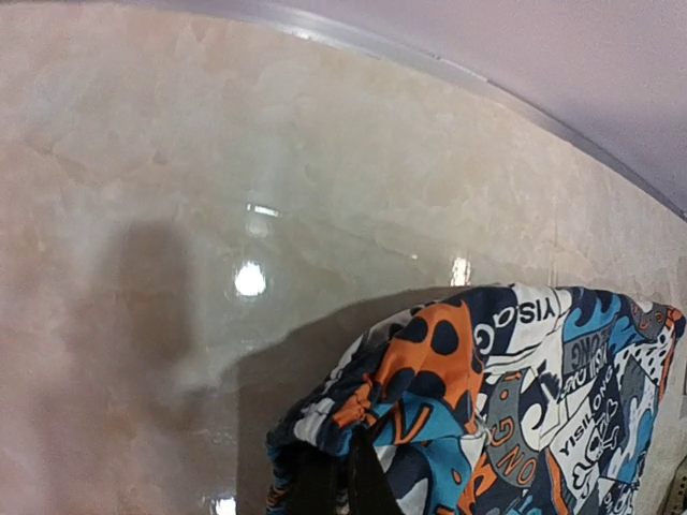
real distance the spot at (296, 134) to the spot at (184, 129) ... 2.1 inches
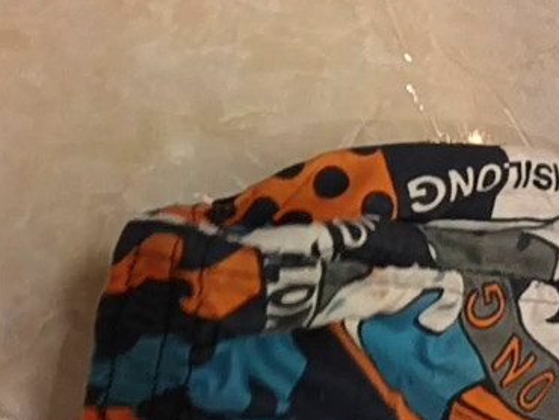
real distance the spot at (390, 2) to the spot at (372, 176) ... 3.9 inches
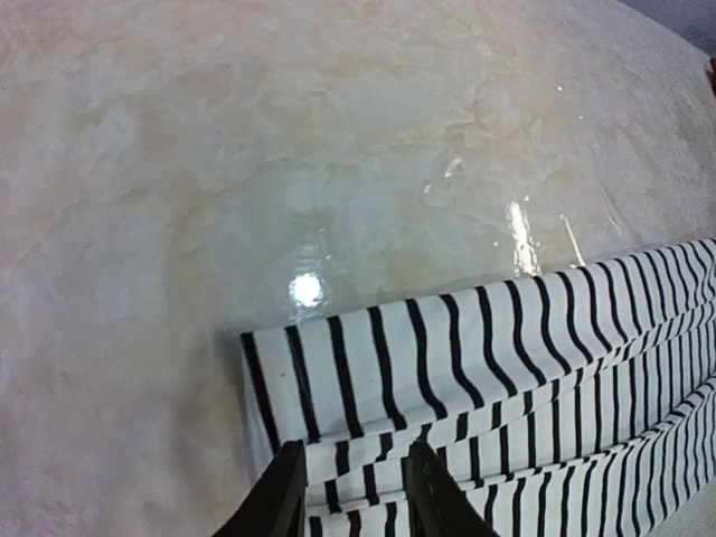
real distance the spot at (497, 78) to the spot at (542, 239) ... 4.4 inches
